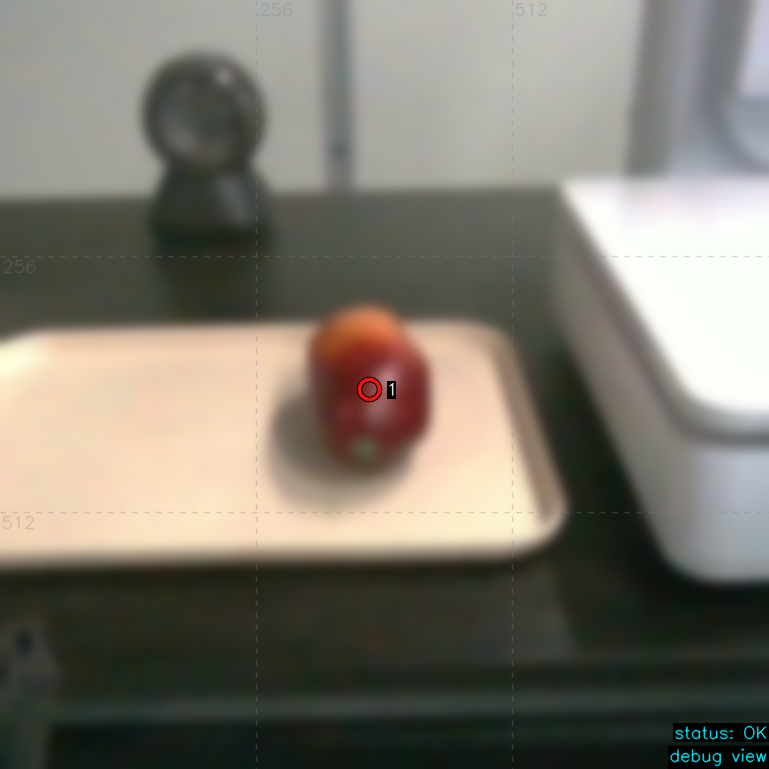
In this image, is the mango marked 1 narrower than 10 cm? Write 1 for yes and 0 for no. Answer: 1
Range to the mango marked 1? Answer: 46.1 cm.
